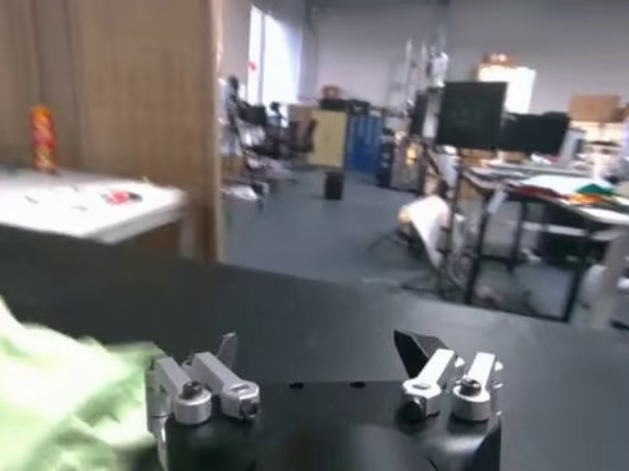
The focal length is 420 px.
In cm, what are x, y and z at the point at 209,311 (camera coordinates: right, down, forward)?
(-13.4, 9.7, 53.1)

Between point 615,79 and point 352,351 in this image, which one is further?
point 615,79

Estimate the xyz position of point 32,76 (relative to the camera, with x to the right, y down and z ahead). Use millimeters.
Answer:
(-1067, -603, 1548)

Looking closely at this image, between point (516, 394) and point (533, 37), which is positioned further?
point (533, 37)

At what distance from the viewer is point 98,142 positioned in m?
1.534

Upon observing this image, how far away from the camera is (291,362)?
0.439 metres

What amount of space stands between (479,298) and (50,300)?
2461 mm

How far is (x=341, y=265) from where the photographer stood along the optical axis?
3.088 m

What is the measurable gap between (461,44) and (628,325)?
553.5 cm

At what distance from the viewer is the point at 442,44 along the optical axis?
6.674 meters

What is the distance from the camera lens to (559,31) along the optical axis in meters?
6.288

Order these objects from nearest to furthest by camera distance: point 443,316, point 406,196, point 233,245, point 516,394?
point 516,394, point 443,316, point 233,245, point 406,196

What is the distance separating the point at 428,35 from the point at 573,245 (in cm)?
453.6

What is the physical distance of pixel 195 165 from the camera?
1.560 m

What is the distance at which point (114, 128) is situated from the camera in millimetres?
1516

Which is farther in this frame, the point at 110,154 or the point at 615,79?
the point at 615,79

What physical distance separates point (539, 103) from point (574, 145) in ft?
8.692

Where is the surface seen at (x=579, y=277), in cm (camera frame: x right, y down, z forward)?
(130.3, 20.5, 211.4)

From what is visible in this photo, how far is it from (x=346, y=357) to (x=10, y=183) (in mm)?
1162

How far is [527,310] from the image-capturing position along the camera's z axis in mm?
2516

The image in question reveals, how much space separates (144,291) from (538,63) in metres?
7.368

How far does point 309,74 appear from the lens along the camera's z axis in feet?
23.242

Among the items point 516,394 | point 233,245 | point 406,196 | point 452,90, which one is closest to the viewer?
point 516,394
